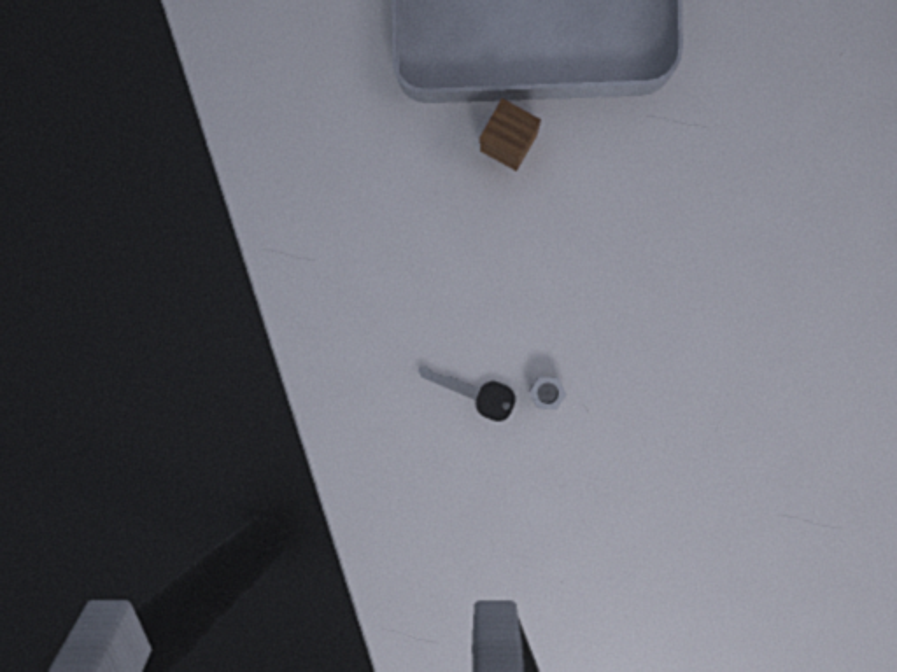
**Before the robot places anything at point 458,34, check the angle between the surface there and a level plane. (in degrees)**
0

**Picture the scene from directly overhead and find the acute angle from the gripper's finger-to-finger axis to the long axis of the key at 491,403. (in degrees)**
22

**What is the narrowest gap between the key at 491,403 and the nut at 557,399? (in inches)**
0.3

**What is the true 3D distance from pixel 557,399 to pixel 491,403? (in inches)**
1.3

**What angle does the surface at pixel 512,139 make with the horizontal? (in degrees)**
0

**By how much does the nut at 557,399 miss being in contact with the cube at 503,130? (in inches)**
4.2

